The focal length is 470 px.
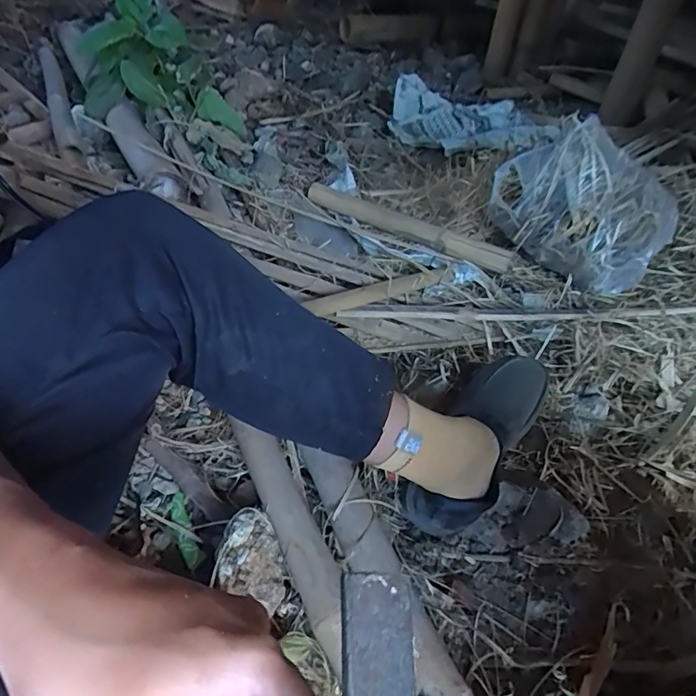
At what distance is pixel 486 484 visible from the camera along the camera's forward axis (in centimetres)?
53.7

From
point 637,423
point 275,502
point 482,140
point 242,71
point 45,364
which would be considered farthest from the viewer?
point 242,71

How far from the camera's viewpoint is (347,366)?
1.538ft

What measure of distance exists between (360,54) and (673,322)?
4.941 feet

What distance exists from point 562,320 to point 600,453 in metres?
0.209

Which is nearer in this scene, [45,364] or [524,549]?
[45,364]

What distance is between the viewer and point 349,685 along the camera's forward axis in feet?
0.517

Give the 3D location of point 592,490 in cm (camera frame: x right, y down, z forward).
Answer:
(32.1, 18.7, 62.0)

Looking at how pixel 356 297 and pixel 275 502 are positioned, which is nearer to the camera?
pixel 275 502

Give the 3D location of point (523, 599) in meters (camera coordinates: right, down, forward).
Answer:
(0.200, 0.286, 0.538)

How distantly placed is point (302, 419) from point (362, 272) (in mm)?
406

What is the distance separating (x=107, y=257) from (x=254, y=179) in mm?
713

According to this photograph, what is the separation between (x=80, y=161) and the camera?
2.719ft

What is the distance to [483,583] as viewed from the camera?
55.1 cm

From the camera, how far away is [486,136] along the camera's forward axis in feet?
3.958

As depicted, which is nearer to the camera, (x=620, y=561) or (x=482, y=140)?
(x=620, y=561)

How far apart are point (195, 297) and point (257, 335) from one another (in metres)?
0.063

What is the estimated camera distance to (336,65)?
5.224 feet

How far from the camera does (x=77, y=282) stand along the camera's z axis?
32.9 cm

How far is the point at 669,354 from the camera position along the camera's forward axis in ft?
2.299

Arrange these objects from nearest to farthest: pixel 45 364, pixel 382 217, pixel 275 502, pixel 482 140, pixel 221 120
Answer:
pixel 45 364 → pixel 275 502 → pixel 382 217 → pixel 221 120 → pixel 482 140

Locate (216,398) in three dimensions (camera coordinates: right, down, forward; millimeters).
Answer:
(-122, 47, 437)

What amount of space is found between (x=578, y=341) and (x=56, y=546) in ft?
2.346
